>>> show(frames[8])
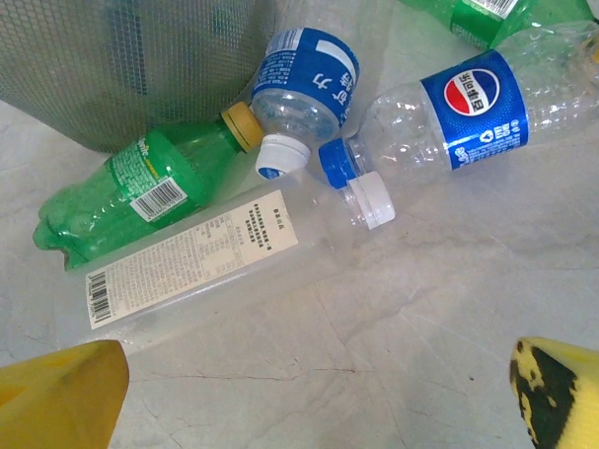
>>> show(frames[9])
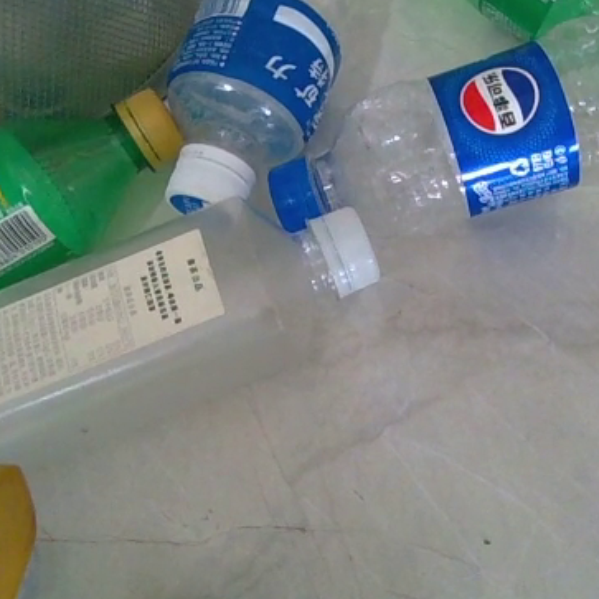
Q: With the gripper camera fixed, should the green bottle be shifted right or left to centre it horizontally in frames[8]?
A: Right
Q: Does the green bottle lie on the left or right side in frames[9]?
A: Left
